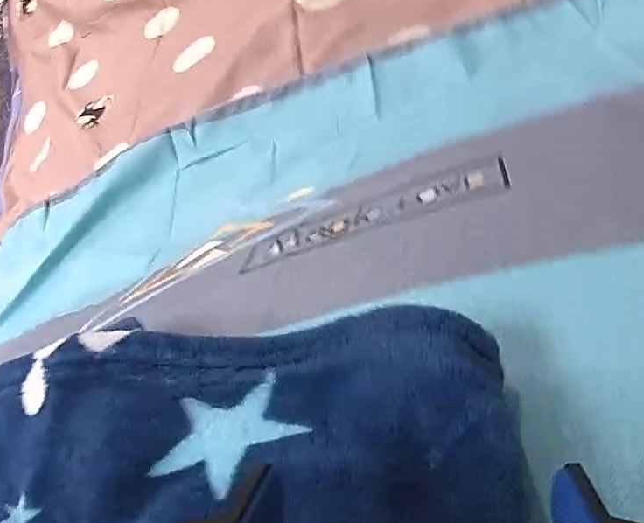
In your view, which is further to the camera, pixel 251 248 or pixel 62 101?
pixel 62 101

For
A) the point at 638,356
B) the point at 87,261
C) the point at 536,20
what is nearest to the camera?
the point at 638,356

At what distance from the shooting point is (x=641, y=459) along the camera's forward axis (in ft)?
0.436

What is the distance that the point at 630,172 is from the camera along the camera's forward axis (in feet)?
0.738

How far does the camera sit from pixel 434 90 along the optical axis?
49.4cm

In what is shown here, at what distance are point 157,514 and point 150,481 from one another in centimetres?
1.5

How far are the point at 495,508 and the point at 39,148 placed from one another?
101.4 centimetres

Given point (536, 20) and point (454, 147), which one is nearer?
point (454, 147)

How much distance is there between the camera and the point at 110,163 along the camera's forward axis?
2.130ft

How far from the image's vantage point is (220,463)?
0.160m

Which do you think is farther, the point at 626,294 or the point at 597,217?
the point at 597,217

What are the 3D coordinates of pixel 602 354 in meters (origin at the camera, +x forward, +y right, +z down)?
(0.163, 0.095, 0.030)

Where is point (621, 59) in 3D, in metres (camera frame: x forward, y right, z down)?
(0.349, 0.222, -0.166)

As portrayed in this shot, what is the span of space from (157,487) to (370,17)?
560 millimetres

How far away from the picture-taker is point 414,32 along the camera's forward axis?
21.40 inches

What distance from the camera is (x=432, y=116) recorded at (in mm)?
457

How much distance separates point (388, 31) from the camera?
559mm

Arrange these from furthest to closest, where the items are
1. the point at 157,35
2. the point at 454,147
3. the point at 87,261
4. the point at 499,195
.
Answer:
the point at 157,35, the point at 87,261, the point at 454,147, the point at 499,195

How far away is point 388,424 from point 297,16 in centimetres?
59.1

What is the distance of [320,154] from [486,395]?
1.324 feet

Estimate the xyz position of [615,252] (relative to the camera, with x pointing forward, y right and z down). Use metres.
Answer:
(0.190, 0.115, -0.006)

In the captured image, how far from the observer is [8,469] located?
204mm

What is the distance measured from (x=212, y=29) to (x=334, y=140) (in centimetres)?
33.4
